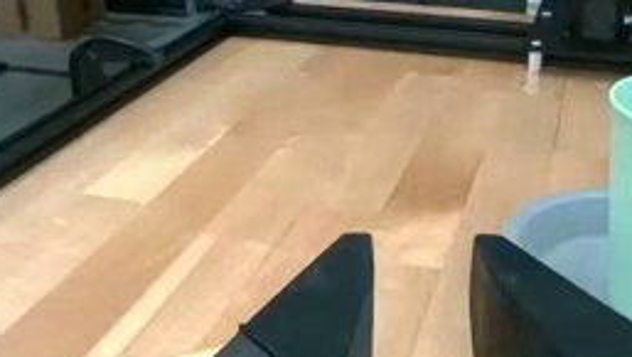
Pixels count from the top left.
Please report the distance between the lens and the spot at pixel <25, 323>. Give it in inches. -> approximately 15.9 in
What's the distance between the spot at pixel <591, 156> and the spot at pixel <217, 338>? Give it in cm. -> approximately 31.5 cm
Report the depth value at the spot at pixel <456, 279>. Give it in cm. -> approximately 43.2 cm
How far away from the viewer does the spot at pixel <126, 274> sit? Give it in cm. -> approximately 44.0 cm
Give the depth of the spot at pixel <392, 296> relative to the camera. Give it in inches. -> approximately 16.5 in
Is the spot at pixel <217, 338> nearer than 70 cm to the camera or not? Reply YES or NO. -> YES
